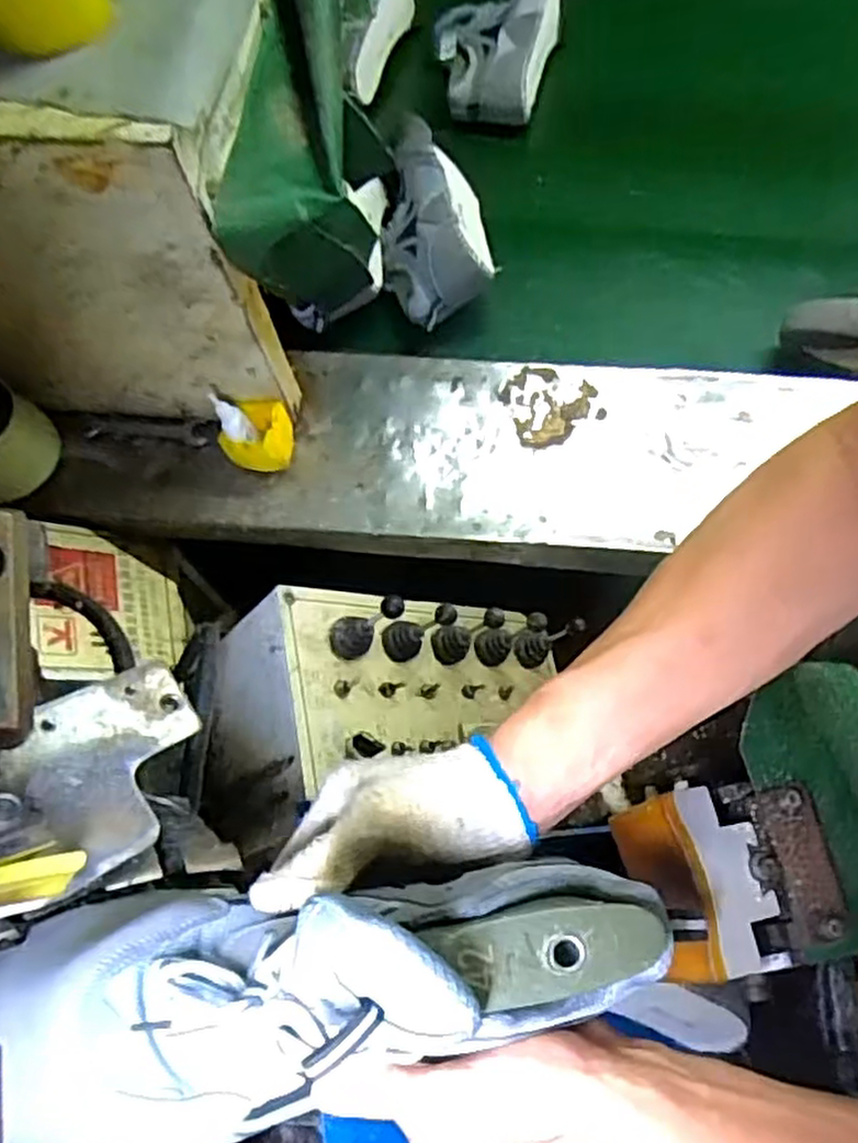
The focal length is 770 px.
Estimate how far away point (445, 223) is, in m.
0.913
